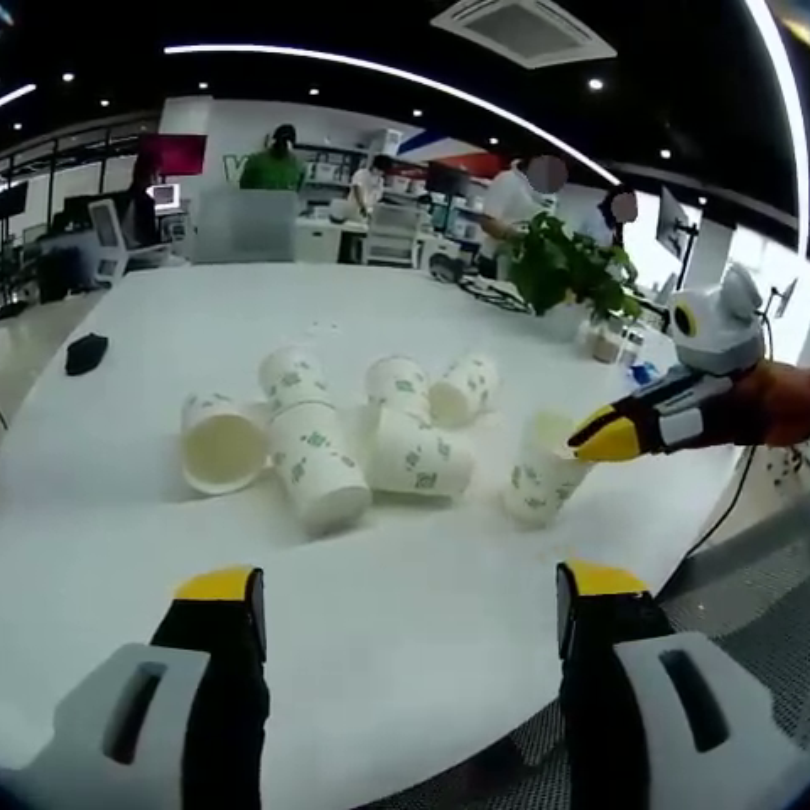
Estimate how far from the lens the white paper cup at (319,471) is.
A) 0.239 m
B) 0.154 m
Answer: A)
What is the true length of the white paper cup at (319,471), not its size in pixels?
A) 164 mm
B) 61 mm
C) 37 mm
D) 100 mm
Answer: D)
